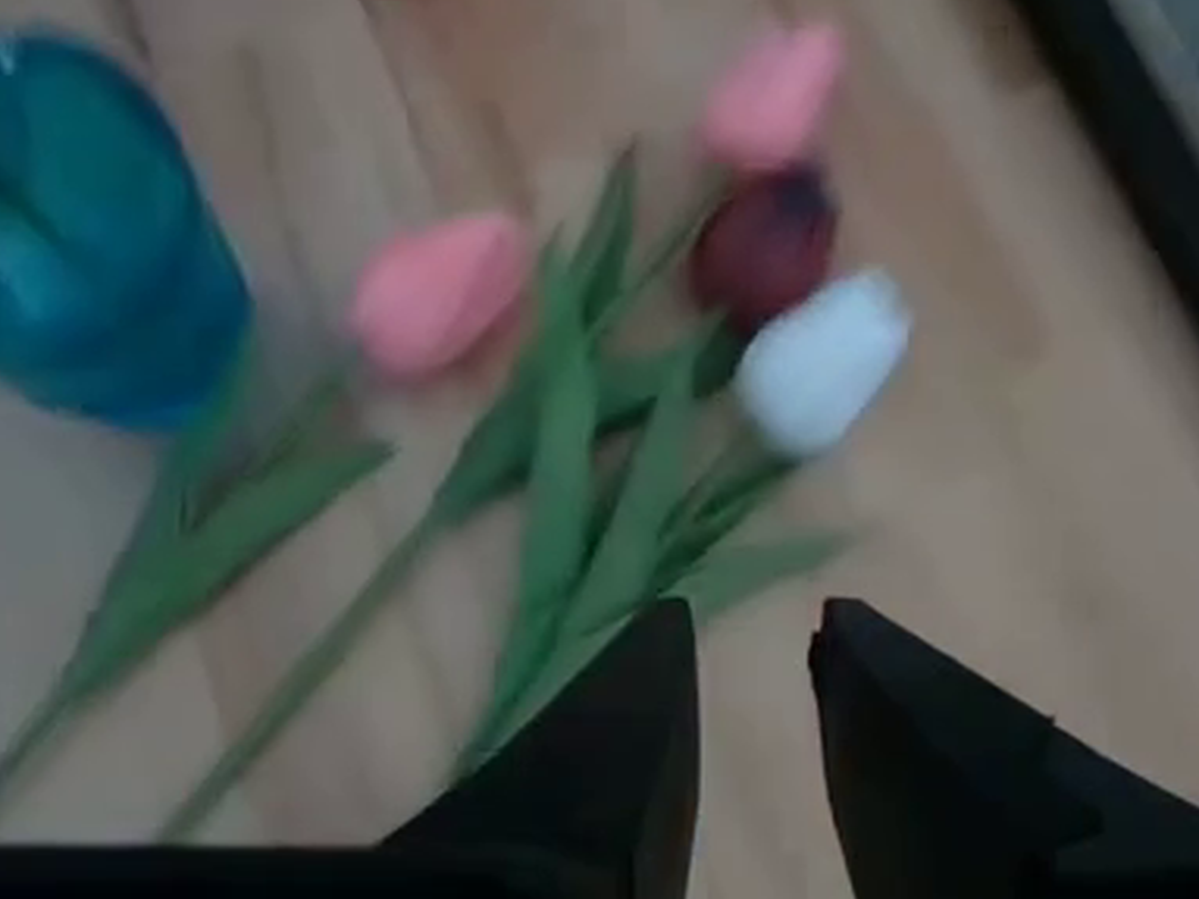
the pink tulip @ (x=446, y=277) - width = 0.031 m
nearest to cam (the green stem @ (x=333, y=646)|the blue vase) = The blue vase
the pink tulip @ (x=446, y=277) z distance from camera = 0.243 m
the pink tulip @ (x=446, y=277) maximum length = 0.049 m
